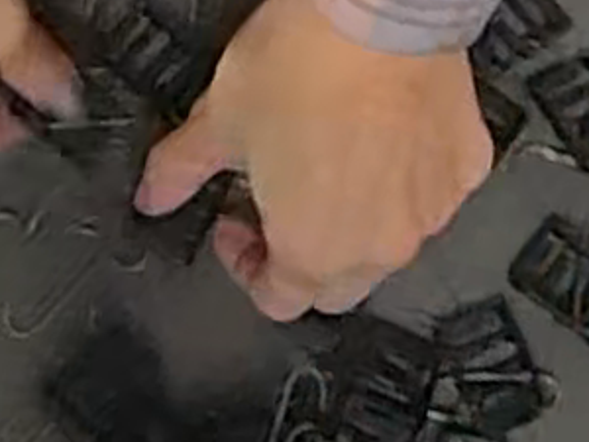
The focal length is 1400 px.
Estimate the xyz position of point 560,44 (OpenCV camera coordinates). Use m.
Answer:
(0.091, -0.062, 0.502)

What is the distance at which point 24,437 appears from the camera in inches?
17.79

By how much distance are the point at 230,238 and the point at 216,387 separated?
48mm

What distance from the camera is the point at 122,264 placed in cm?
46.7

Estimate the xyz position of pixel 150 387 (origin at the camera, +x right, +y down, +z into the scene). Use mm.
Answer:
(-47, 54, 459)

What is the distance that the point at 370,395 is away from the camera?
0.466 meters

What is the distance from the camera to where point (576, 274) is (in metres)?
0.486

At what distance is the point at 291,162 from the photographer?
1.278ft

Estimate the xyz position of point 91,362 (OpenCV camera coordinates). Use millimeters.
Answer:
(-67, 47, 460)

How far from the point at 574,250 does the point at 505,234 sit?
2.3 cm

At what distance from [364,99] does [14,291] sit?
0.148m

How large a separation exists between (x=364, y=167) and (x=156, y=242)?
10.4cm

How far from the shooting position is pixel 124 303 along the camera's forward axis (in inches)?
18.29

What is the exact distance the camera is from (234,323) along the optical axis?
0.465 m

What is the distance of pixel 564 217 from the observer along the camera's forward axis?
0.491m

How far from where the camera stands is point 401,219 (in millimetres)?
402
